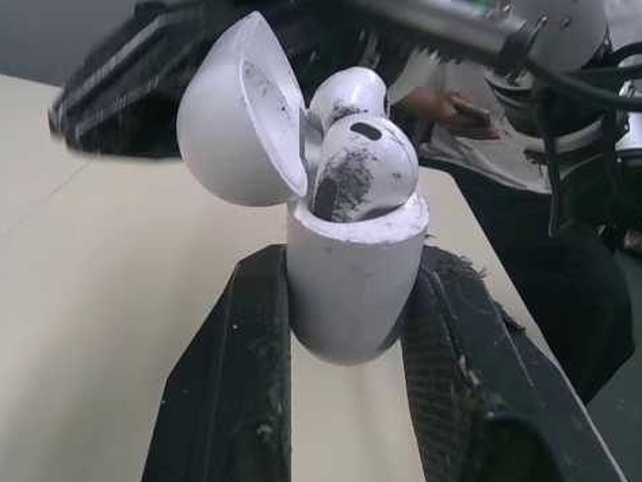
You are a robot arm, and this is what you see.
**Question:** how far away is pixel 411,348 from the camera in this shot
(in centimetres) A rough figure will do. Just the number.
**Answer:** 8

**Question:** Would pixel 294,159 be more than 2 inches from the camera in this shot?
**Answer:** yes

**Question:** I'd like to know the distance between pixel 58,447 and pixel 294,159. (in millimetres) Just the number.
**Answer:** 201

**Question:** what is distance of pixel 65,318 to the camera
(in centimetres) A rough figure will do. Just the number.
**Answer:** 29

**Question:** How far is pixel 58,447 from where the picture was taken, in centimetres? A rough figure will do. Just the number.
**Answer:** 22

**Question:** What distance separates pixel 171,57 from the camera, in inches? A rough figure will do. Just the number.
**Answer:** 4

